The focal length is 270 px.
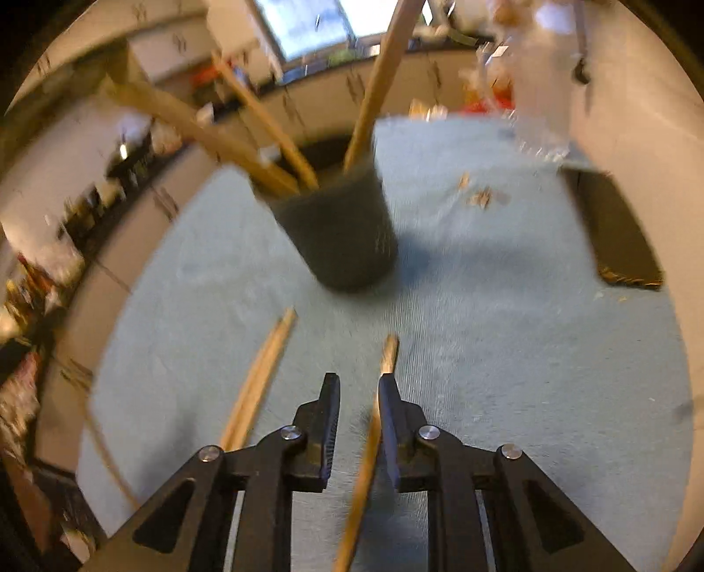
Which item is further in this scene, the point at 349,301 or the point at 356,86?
the point at 356,86

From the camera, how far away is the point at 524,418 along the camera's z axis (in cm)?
11.8

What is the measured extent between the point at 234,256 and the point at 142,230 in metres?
0.913

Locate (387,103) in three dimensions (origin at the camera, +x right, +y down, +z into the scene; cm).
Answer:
(15.0, -98.8, 101.1)

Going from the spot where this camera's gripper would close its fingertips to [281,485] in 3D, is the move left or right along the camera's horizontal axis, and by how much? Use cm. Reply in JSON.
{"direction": "left", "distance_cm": 2.0}

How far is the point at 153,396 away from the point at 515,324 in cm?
32.0

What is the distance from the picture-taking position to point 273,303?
0.712ft

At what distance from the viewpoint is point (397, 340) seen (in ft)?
0.550

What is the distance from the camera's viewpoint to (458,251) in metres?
0.188

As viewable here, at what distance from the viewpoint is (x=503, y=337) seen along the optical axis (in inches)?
5.75

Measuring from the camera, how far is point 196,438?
0.557 feet

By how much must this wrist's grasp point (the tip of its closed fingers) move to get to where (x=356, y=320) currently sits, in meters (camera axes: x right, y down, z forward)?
(-0.001, -0.029, 0.055)

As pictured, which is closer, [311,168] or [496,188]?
[311,168]

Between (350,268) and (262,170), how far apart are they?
0.269 feet

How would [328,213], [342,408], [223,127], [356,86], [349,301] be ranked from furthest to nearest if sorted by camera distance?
1. [223,127]
2. [356,86]
3. [349,301]
4. [342,408]
5. [328,213]

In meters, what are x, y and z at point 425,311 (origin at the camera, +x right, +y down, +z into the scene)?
(0.045, 0.001, 0.172)

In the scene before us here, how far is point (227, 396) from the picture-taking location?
0.182 meters

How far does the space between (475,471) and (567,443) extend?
3.57 inches

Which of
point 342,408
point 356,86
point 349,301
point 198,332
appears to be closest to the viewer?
point 342,408

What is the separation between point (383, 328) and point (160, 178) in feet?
3.958

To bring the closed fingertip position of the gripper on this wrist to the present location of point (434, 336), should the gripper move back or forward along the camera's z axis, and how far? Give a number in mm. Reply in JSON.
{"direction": "forward", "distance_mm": 32}

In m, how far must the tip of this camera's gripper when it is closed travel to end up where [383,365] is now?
0.034

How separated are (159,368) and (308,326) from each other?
18.3cm

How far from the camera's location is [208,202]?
0.402m

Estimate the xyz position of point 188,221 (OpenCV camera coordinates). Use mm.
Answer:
(-298, -157, 393)

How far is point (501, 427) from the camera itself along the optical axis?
0.396 feet

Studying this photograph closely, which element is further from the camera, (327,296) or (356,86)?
(356,86)
